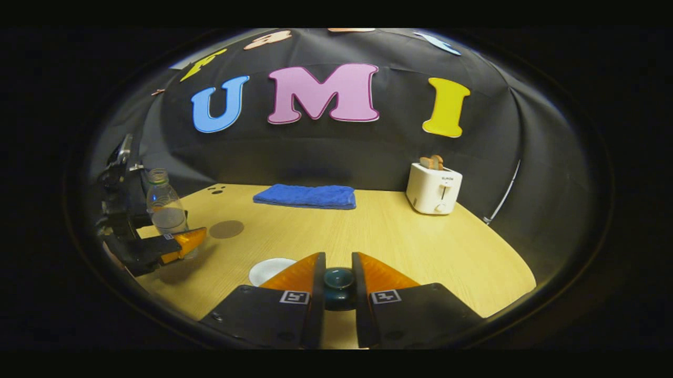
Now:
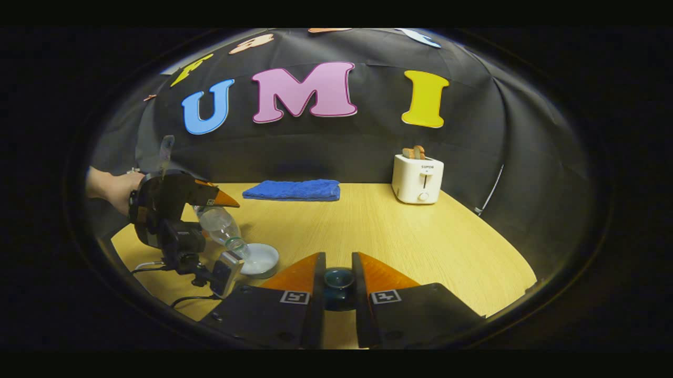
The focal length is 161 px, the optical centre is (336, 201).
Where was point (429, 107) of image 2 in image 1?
[450, 116]
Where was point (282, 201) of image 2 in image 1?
[297, 207]
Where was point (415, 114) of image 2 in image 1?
[435, 122]
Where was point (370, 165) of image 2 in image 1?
[385, 173]
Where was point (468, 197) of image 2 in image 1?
[479, 207]
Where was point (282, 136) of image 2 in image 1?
[298, 139]
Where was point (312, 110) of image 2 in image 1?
[332, 113]
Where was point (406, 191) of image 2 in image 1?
[423, 201]
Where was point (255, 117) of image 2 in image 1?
[270, 118]
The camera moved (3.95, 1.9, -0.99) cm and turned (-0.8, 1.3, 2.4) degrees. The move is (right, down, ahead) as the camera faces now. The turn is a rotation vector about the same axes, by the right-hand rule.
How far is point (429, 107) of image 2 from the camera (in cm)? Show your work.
In image 1: (450, 116)
Lens distortion: too large to triangulate
Depth ≈ 37.9 cm
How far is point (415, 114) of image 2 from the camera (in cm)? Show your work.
In image 1: (435, 122)
Lens distortion: too large to triangulate
Depth ≈ 41.1 cm
